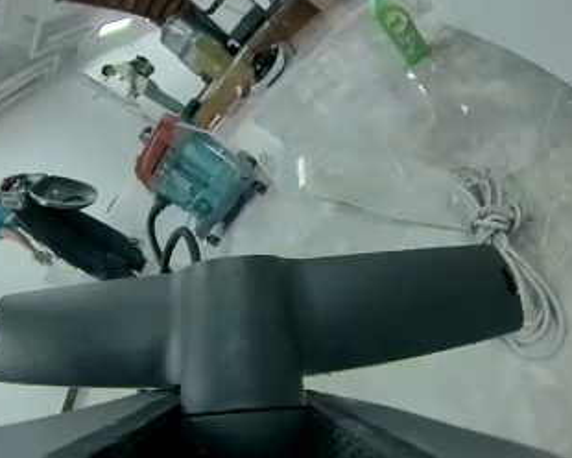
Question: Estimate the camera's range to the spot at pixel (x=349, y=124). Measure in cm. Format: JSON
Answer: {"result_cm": 83.9}

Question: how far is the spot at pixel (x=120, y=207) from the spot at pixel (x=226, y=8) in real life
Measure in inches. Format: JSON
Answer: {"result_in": 114.5}

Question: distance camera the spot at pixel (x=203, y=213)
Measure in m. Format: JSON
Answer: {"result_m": 1.062}

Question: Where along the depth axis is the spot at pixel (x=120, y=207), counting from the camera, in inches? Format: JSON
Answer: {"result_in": 115.4}

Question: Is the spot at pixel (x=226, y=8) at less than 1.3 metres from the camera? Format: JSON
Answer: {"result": false}

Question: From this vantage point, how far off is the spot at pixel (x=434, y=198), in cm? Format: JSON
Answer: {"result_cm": 47.5}

